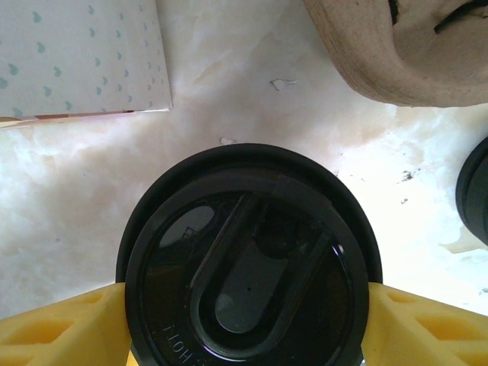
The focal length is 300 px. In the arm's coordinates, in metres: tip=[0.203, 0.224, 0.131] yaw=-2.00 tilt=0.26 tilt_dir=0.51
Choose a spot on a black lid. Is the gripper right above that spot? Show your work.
Black lid: at (252, 267)
Going straight down, the gripper lands at: (246, 299)
Gap right in the picture ≈ 0.001 m
Gap up in the picture ≈ 0.012 m
Picture right, in the arm's axes = (cos(yaw), sin(yaw)) = (cos(-2.00), sin(-2.00)) = (-0.416, -0.909)
Picture up, in the arm's axes = (-sin(yaw), cos(yaw)) = (0.909, -0.416)
Move = gap right × picture right + gap up × picture up = 0.001 × (-0.416, -0.909) + 0.012 × (0.909, -0.416) = (0.010, -0.006) m
Target = tip + move = (0.203, 0.224) + (0.010, -0.006) = (0.213, 0.218) m
Distance to move = √(0.010² + (-0.006)²) = 0.012 m
Lined up (within 0.02 m)? 0.012 < 0.02, so yes
